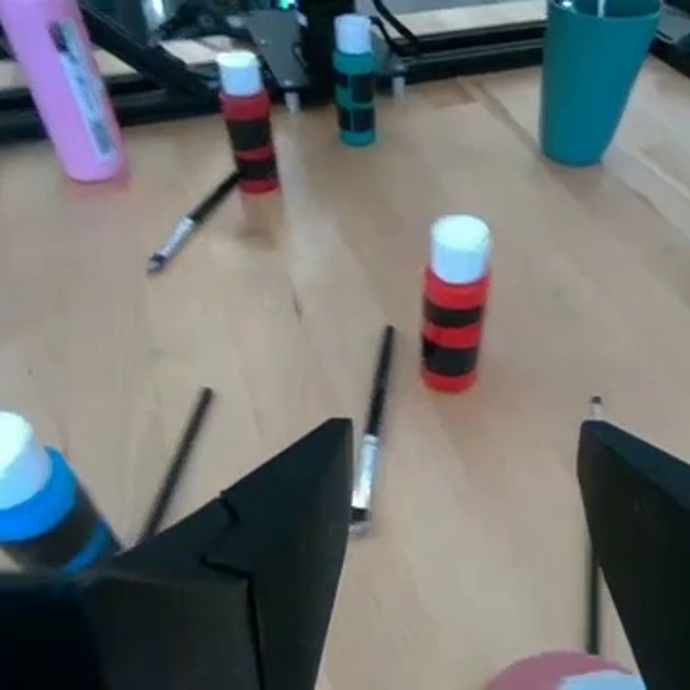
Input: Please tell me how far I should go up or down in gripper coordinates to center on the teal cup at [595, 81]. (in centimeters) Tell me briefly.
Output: Move 7.4 cm up.
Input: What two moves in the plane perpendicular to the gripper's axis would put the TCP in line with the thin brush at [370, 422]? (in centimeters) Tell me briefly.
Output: Move the gripper 3.4 cm left and 10.1 cm down.
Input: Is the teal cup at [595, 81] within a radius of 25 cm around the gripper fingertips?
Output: no
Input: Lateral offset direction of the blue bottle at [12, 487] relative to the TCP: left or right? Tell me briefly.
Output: It's left for the blue bottle at [12, 487].
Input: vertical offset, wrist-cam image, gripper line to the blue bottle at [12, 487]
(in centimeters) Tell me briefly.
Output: Looks like 6.3 cm down.
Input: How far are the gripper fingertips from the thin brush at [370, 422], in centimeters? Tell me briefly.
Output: Close to 22.4 cm.
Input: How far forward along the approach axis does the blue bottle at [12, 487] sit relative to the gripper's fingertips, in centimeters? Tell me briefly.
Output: 7.9 cm from the fingertips.
